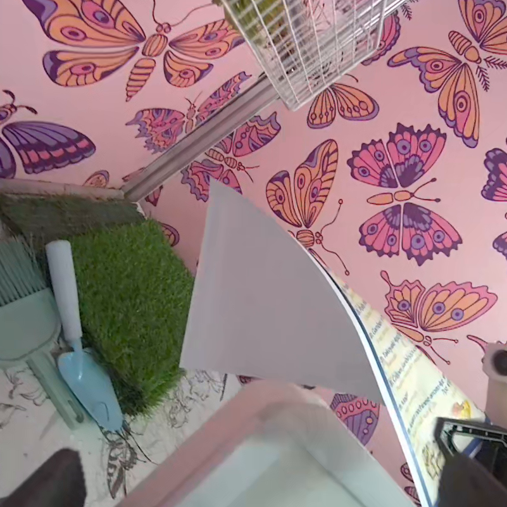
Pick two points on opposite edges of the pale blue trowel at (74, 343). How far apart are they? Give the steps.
True size ~ 18.8 cm
Edges: (45, 248), (101, 427)
Apparent size = sqrt((101 - 45)**2 + (427 - 248)**2) = 188 px
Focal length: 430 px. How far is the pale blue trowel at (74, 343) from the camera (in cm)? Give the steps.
Distance from the camera = focal length * true size / apparent size = 430 * 18.8 / 188 = 43.0 cm
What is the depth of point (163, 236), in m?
0.78
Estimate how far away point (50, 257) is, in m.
0.47
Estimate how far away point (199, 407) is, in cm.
63.0
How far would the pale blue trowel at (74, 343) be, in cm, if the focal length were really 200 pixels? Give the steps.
Distance from the camera = focal length * true size / apparent size = 200 * 18.8 / 188 = 20.0 cm
